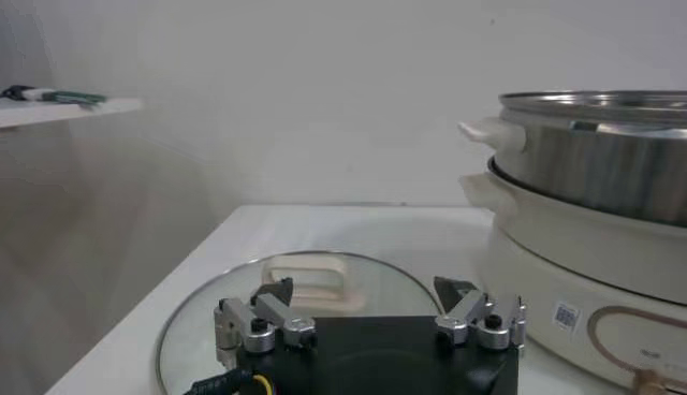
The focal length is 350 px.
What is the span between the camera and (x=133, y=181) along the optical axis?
705 mm

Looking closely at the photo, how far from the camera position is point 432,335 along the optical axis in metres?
0.16

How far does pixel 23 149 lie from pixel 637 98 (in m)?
1.03

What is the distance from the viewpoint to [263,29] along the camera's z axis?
0.59m

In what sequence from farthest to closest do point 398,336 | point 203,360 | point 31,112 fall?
point 31,112 > point 203,360 > point 398,336

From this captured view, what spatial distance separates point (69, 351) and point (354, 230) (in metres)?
0.83

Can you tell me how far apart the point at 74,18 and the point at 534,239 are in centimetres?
78.3

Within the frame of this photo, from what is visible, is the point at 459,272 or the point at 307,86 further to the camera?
the point at 307,86

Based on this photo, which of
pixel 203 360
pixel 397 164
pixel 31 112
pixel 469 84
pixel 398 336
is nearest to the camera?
pixel 398 336

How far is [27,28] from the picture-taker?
614 mm

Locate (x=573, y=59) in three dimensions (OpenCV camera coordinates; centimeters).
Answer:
(37.9, -23.6, 58.3)

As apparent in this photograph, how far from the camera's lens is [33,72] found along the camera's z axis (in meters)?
0.64

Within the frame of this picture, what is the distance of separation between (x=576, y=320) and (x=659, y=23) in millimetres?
566

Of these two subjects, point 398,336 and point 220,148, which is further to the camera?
point 220,148

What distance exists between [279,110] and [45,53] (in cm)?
43.0

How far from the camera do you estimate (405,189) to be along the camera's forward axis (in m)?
0.68

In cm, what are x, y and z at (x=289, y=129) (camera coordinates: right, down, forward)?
(-10.6, -13.2, 65.2)

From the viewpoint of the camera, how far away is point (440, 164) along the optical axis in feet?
2.16

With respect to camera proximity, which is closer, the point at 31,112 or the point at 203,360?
the point at 203,360

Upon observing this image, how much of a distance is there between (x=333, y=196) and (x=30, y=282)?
73.8cm

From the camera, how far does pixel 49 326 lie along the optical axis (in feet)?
2.79

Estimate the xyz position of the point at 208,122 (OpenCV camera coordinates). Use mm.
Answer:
(-258, -145, 656)

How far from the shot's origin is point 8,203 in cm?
73.4
